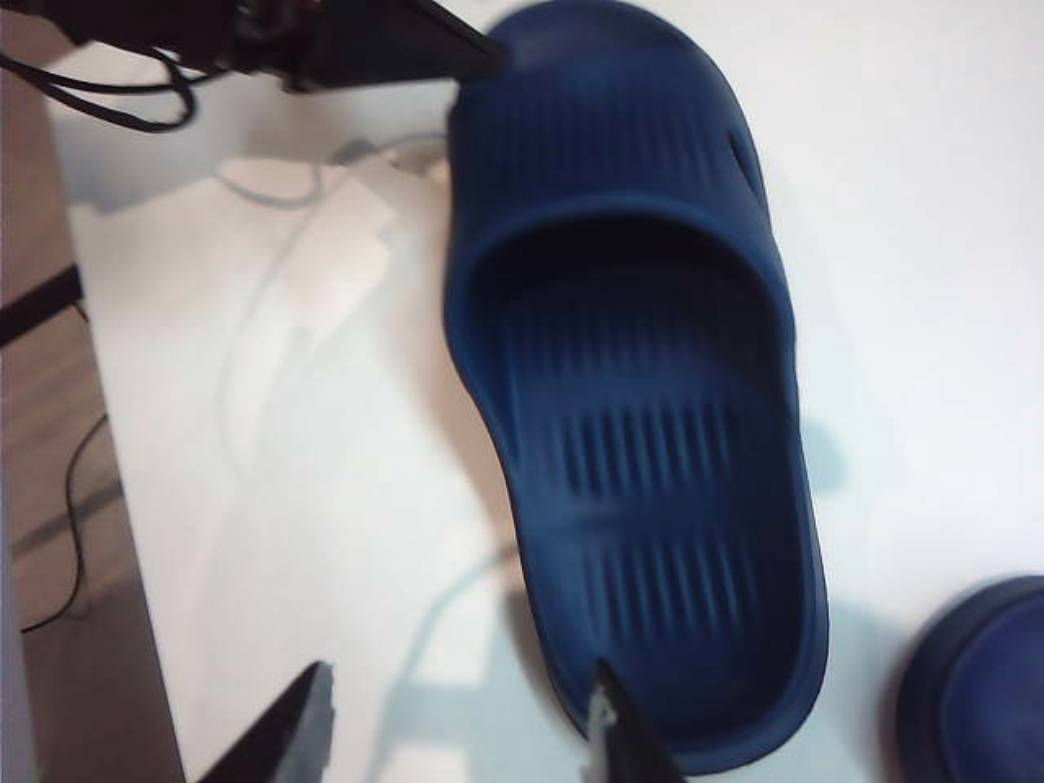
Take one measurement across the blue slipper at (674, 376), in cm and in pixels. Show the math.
Actual size ≈ 10.3 cm
Opposite edges: (485, 421), (793, 349)
Size in pixels = √((793 - 485)² + (421 - 349)²) = 316 px
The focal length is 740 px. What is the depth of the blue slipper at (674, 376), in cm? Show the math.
Distance = focal length · actual size / size in pixels = 740 · 10.3 / 316 = 24.1 cm
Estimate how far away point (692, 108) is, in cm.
25.1
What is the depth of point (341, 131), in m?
0.37
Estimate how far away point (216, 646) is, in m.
0.26
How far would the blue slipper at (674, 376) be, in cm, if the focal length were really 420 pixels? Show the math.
Distance = focal length · actual size / size in pixels = 420 · 10.3 / 316 = 13.7 cm
